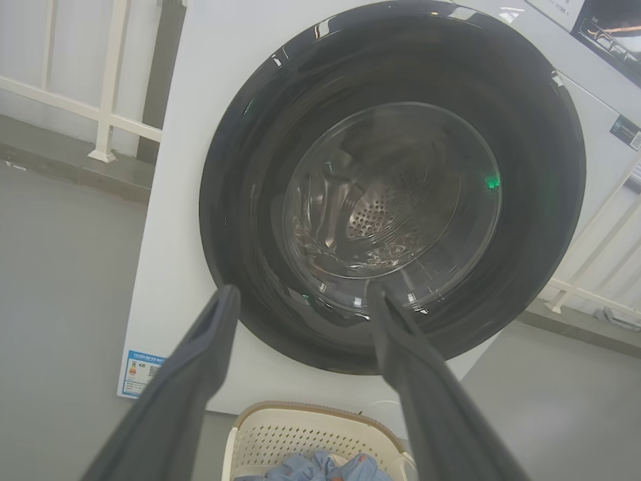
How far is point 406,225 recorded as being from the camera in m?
0.50

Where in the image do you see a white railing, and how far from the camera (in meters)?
(105, 81), 1.120 meters

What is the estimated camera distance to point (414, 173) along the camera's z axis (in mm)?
459

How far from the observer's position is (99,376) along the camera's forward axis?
0.57m

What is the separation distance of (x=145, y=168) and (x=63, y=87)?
0.38 metres

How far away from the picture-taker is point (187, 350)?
0.08 metres

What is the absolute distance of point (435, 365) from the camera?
71mm

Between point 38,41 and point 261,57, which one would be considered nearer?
point 261,57

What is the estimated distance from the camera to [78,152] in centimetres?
120.4

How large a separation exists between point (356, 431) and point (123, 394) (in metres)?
0.41

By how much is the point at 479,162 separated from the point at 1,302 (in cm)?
89.5

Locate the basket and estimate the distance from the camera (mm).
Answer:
(298, 434), 542 mm

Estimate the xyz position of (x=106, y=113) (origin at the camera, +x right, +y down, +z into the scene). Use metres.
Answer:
(-0.774, -0.459, 1.175)

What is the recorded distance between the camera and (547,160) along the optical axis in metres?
0.40

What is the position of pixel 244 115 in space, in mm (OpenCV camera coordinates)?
(-79, -129, 345)

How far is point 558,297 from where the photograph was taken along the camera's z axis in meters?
1.75

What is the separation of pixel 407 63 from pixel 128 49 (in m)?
1.17

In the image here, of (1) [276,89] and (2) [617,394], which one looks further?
(2) [617,394]

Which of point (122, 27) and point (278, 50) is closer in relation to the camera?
point (278, 50)

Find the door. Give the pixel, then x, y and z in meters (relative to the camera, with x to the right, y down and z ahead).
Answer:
(245, 221), at (-0.092, -0.022, 0.401)
